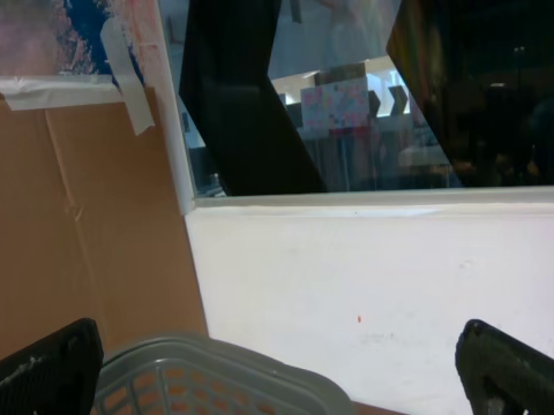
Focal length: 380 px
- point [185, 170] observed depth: 75 centimetres.
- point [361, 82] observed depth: 58 centimetres.
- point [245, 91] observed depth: 68 centimetres.
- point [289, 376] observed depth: 35 centimetres.
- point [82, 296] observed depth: 56 centimetres.
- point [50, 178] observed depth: 53 centimetres.
